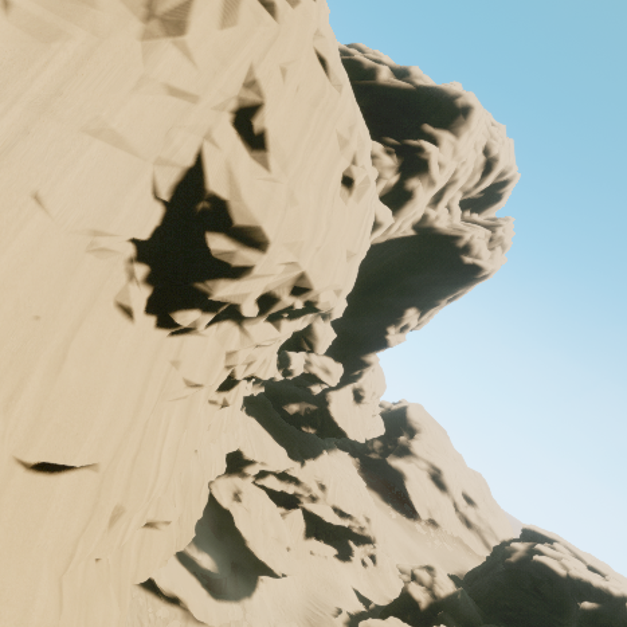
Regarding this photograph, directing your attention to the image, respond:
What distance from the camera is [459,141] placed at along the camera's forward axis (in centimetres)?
3373

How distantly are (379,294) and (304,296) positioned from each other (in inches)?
1151

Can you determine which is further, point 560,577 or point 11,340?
point 560,577

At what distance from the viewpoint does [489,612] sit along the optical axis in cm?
4211

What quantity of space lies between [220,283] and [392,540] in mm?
76443

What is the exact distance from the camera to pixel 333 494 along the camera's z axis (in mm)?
53053

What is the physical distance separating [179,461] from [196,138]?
9834 millimetres

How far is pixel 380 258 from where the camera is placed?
39.8 m

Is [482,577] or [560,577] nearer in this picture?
[560,577]

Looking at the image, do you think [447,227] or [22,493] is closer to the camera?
[22,493]

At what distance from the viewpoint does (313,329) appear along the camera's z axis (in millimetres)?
27056

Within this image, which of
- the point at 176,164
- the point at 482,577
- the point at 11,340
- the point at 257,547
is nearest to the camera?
the point at 11,340

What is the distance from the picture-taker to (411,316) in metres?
47.7

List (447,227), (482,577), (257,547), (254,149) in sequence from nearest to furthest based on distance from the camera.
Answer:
(254,149) < (257,547) < (447,227) < (482,577)

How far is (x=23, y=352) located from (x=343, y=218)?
11.3m

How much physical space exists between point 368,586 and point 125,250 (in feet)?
197

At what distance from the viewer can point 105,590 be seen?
10399mm

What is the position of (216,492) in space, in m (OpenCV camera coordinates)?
(-8.48, 15.42, 38.17)

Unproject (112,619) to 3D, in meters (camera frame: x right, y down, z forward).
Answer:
(-4.65, 7.00, 10.13)

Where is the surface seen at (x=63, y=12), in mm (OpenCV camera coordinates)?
(-4454, -5383, 7157)

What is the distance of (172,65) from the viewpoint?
8806 millimetres

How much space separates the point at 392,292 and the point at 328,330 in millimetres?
17583

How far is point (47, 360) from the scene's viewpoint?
884 centimetres
